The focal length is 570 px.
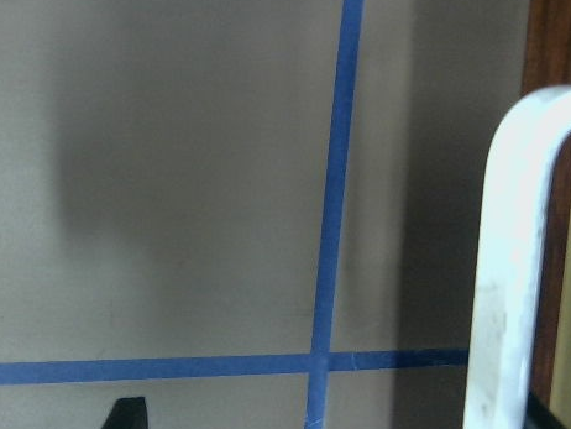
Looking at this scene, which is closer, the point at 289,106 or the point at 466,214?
the point at 289,106

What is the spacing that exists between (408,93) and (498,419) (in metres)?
0.177

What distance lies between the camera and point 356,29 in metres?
0.262

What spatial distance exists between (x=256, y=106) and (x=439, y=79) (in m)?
0.092

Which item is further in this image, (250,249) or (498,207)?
(250,249)

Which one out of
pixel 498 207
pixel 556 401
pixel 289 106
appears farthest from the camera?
pixel 289 106

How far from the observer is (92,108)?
0.774ft

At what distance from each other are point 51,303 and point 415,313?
0.580ft

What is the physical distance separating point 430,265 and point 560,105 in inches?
6.74

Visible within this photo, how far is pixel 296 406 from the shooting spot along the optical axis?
0.950ft

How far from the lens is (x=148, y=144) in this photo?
0.805 ft

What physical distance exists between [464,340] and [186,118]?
0.615ft

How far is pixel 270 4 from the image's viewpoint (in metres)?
0.249

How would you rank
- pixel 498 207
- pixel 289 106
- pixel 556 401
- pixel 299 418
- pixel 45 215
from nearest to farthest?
pixel 498 207 < pixel 556 401 < pixel 45 215 < pixel 289 106 < pixel 299 418

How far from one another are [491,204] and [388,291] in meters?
0.161

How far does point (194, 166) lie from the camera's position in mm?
253

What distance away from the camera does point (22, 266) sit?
24.0 centimetres

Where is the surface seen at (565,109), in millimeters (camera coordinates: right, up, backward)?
(64, 24, -133)

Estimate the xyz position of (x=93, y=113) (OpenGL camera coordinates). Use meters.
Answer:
(-0.080, 0.042, -0.237)

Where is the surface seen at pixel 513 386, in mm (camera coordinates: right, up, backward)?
(51, -39, -131)

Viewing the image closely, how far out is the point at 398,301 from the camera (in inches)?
11.61

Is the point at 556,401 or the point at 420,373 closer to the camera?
the point at 556,401

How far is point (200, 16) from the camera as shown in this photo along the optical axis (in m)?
0.241
